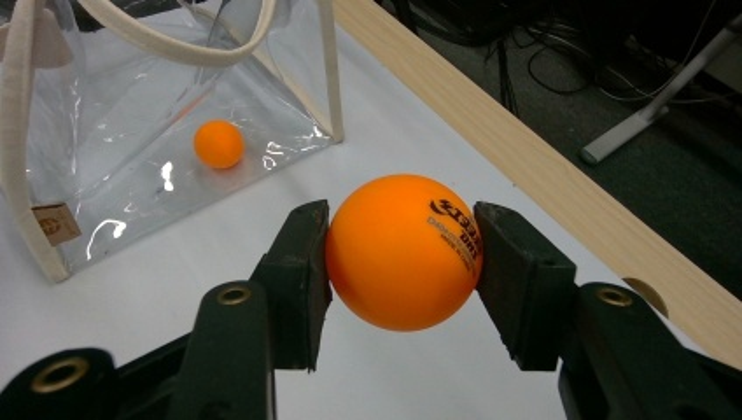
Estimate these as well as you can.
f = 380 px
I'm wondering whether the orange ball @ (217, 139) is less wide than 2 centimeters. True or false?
false
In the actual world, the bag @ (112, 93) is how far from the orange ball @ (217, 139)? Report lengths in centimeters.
Roughly 14.7 centimeters in a straight line.
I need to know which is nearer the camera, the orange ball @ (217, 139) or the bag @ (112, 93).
The orange ball is in front.
